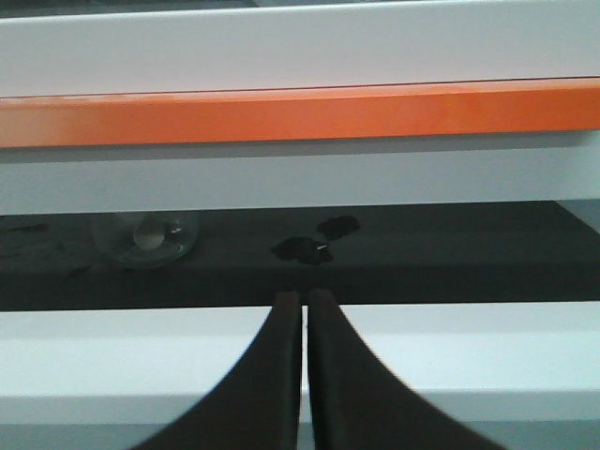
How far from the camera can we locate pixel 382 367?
8.2cm

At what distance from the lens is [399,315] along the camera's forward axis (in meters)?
0.26

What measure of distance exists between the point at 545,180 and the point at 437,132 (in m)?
0.07

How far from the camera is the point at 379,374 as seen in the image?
0.08 meters

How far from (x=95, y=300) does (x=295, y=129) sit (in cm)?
20.8

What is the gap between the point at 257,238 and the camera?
0.41m

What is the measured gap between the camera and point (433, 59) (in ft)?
0.73

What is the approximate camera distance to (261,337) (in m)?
0.09

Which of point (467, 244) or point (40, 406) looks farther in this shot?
point (467, 244)

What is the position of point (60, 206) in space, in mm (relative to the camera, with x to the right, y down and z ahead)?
(-131, -2, 253)

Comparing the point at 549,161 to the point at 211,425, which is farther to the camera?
the point at 549,161

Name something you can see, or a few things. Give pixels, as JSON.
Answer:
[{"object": "orange band", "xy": [301, 112]}, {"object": "glassware", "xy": [146, 238]}]

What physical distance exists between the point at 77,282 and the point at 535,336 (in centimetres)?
31.0

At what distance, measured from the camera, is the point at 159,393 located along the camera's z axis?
0.22 metres

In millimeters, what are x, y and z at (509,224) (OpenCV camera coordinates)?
(188, 14, 423)

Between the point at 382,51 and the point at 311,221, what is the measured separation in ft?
0.79

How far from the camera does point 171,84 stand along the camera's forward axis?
0.23 metres

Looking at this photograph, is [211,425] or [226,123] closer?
[211,425]
